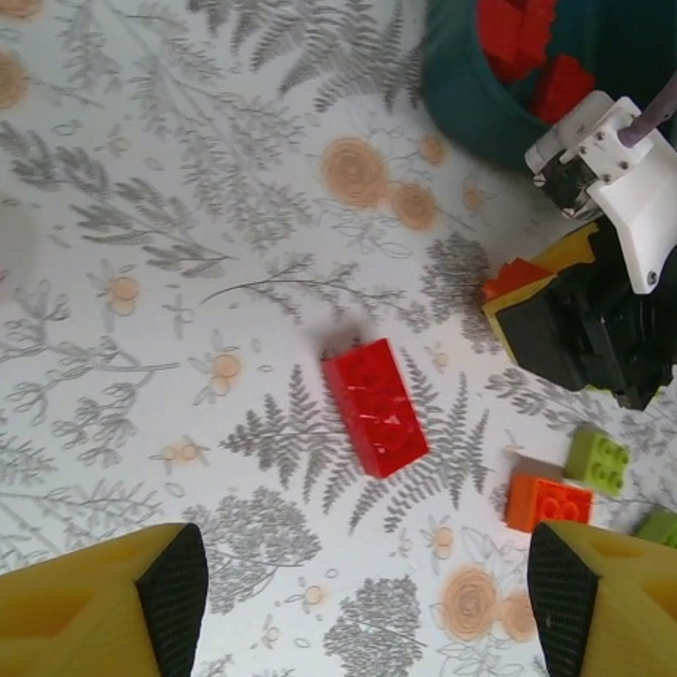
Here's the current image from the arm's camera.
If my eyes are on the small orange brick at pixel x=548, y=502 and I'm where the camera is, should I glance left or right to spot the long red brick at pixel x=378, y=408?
left
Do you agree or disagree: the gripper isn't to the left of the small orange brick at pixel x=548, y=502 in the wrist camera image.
disagree
